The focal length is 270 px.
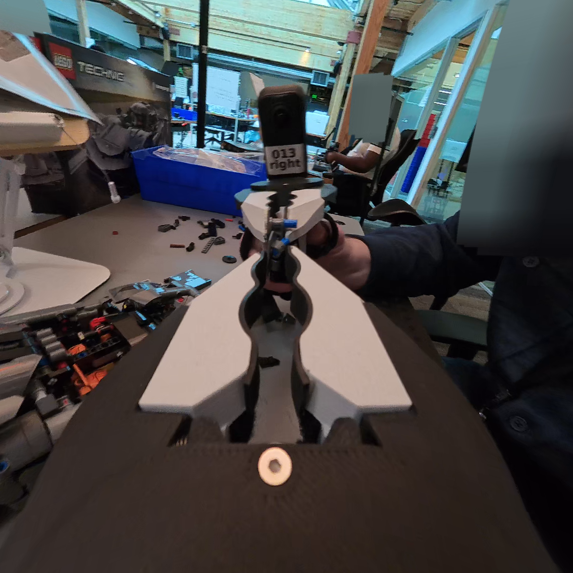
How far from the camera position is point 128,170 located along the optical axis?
59.0cm

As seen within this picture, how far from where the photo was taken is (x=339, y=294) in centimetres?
10.0

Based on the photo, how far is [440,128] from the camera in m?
3.749

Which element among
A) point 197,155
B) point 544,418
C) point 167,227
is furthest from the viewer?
point 197,155

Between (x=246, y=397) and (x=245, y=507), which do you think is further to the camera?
(x=246, y=397)

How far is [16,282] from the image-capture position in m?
0.292

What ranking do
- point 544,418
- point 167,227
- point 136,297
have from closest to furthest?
point 136,297
point 544,418
point 167,227

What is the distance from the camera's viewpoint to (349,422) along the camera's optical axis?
6.1cm

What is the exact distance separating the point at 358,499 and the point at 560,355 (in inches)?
13.70

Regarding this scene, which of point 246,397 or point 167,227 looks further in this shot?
point 167,227

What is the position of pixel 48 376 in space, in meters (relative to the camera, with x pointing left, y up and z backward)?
(0.150, -0.056, -0.166)

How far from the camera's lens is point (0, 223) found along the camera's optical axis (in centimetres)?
28.9

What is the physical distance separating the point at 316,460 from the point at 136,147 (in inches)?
29.12

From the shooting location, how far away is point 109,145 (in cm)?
51.6

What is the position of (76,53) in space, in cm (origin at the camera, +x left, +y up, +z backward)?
(33.0, 36.5, -39.9)

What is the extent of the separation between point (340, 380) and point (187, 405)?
0.124 feet

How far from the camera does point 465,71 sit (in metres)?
3.380

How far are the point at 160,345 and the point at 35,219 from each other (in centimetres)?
54.8

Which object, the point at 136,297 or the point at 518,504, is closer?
the point at 518,504

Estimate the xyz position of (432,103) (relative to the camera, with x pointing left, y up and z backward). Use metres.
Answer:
(-2.371, 3.009, -4.428)

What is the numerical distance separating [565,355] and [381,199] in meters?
2.136

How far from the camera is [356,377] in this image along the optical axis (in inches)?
2.79

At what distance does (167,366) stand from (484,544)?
0.070 meters
